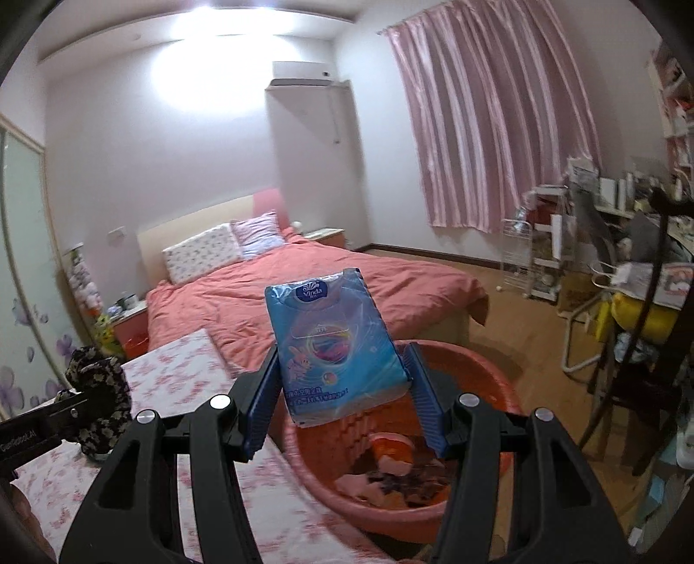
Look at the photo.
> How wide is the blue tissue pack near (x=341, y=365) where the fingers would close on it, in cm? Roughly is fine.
5 cm
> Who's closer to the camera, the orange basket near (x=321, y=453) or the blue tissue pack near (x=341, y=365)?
the blue tissue pack
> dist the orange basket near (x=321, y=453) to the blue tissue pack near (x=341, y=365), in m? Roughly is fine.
0.28 m
